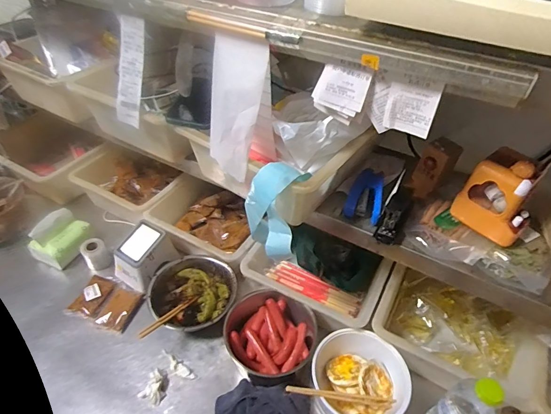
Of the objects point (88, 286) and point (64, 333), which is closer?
point (64, 333)

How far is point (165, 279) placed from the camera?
81.1cm

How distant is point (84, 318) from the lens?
76.1cm

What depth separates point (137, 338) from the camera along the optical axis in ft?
2.438

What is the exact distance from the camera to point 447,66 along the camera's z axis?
0.355 m

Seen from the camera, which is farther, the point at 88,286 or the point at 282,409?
the point at 88,286

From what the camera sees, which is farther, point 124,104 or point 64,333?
point 64,333

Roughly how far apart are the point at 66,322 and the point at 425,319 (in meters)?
0.764

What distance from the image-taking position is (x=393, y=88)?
1.355 ft

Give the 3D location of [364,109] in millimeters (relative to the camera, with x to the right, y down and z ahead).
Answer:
(112, -122, 449)

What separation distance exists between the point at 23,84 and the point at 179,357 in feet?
2.248

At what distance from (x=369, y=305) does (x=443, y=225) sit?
0.228 m

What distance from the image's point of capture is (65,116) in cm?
83.8

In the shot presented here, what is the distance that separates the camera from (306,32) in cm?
41.1

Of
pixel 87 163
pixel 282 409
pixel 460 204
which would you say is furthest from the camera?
pixel 87 163

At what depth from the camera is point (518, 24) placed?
1.012ft

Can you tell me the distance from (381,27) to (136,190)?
838 millimetres

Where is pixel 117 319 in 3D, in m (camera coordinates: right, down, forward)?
(-0.337, 0.239, 0.762)

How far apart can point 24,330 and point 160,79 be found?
0.610 m

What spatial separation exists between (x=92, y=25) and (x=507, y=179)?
95.4 centimetres

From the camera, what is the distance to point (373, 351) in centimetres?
70.6

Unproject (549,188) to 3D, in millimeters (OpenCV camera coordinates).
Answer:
(542, -36, 709)

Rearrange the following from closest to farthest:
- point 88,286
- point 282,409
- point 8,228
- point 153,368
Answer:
point 282,409, point 153,368, point 88,286, point 8,228
